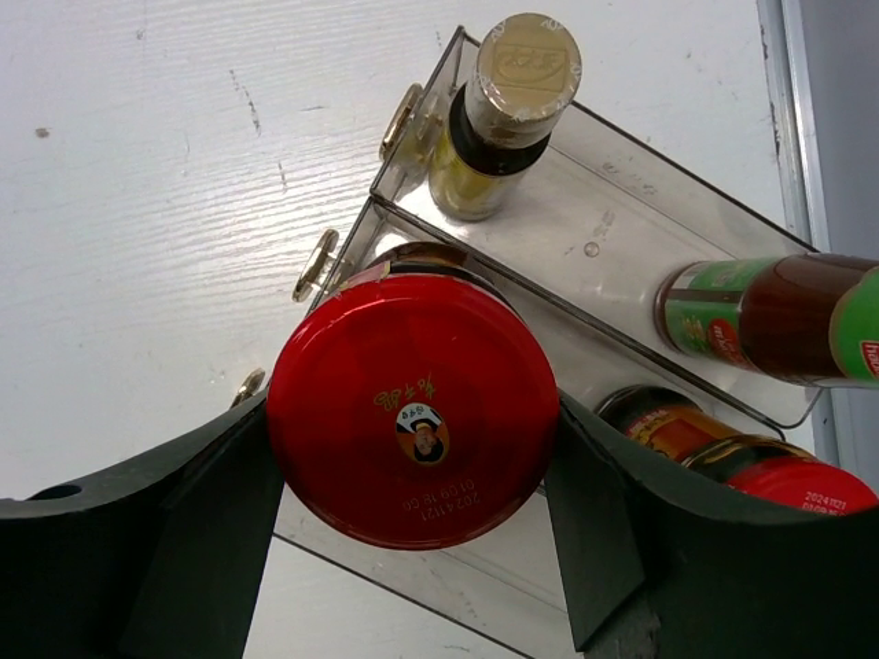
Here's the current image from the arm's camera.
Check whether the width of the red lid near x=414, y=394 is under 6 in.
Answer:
Yes.
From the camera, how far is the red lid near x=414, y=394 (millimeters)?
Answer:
Measured from the camera, the red lid near x=414, y=394 is 118 mm away.
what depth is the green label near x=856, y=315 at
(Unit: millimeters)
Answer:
From the lens, the green label near x=856, y=315 is about 166 mm away.
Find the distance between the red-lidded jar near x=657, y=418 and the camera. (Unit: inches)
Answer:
The camera is separated from the red-lidded jar near x=657, y=418 by 10.0 in.
